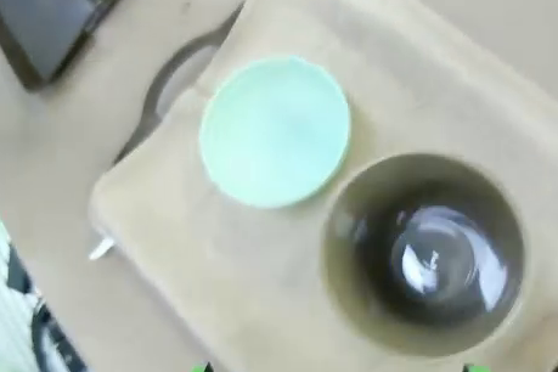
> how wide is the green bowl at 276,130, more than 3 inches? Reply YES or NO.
YES
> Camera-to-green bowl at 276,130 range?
12.1 inches from the camera.
